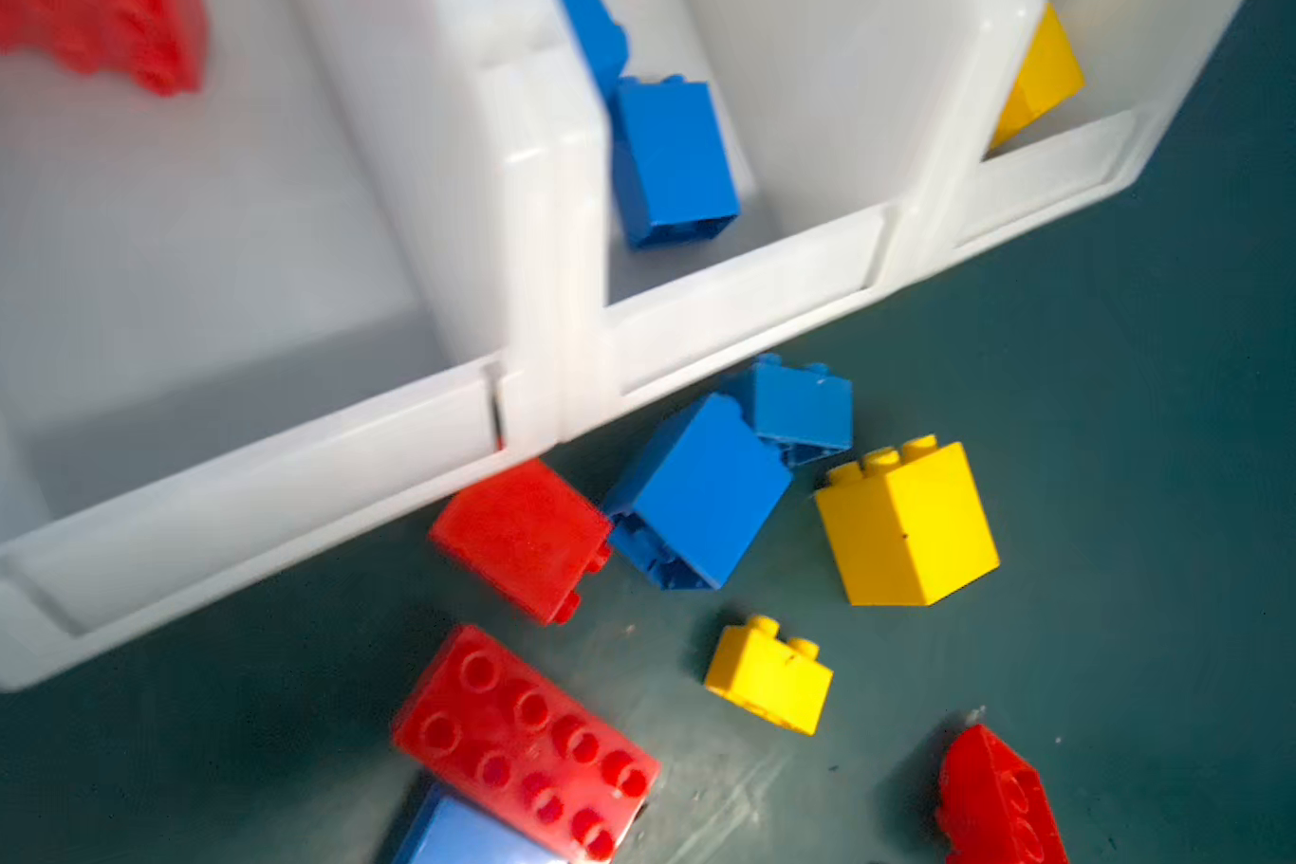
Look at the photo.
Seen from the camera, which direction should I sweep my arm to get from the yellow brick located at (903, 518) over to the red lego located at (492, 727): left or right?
left
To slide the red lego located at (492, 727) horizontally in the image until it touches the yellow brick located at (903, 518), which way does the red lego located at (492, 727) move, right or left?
right
